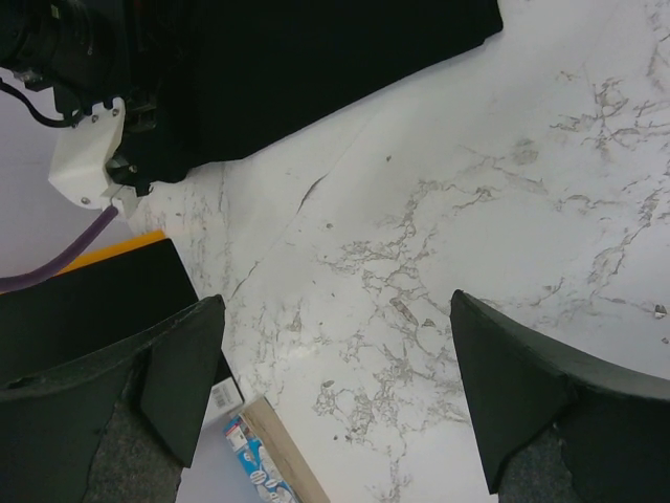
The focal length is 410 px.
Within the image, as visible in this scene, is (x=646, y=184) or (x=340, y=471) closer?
(x=646, y=184)

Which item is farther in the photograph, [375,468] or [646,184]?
[375,468]

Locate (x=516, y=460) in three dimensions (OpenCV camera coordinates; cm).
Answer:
(4.1, 4.8, 9.5)

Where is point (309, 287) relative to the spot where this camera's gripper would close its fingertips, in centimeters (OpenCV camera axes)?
(-2.6, 1.2, 21.0)

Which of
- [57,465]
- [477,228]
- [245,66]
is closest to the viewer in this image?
[57,465]

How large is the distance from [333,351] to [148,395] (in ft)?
0.922

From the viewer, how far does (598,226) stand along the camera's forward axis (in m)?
0.190

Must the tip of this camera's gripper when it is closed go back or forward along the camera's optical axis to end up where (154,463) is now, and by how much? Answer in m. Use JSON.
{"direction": "back", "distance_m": 0.055}

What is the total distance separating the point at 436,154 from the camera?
0.778 feet

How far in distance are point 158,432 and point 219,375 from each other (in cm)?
45.3

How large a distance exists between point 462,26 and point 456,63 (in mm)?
17

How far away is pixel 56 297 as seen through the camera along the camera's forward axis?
0.481 meters

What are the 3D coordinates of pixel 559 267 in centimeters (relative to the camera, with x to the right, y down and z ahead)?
(11.2, 0.8, 20.8)

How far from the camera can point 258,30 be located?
0.968 ft

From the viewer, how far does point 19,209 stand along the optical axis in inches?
22.36

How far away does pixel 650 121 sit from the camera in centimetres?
16.6

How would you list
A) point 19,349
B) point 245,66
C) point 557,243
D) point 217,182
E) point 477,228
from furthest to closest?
point 19,349, point 217,182, point 245,66, point 477,228, point 557,243

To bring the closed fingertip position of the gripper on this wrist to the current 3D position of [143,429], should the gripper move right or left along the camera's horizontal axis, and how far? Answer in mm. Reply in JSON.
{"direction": "left", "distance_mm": 41}

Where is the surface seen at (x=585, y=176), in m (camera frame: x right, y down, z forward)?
(0.113, -0.035, 0.188)

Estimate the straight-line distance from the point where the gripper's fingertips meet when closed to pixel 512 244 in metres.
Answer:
0.122

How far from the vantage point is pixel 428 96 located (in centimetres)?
23.0

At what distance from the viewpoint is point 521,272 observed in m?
0.223

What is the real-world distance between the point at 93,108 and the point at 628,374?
33.5 cm

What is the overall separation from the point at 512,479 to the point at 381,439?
10.88 inches

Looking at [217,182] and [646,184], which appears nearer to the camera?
[646,184]

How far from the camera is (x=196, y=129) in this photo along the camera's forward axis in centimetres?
38.2

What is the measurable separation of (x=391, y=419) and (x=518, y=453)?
0.851ft
